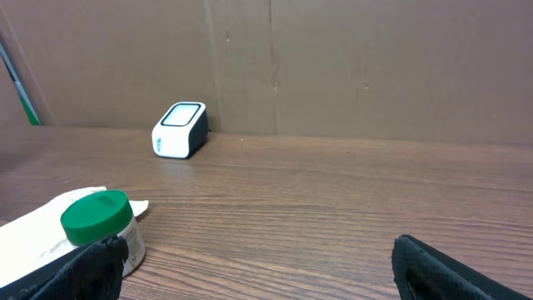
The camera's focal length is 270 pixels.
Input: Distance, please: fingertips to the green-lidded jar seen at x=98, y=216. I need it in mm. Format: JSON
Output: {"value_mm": 255}
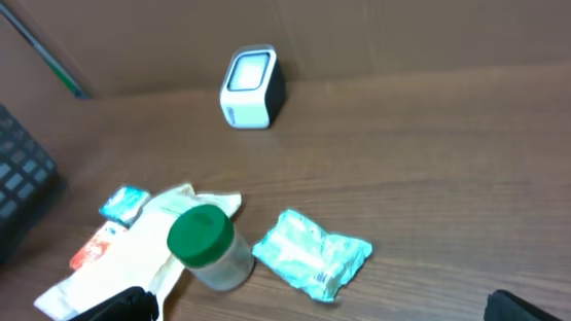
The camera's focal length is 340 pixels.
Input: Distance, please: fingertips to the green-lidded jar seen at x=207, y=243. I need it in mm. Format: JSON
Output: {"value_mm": 263}
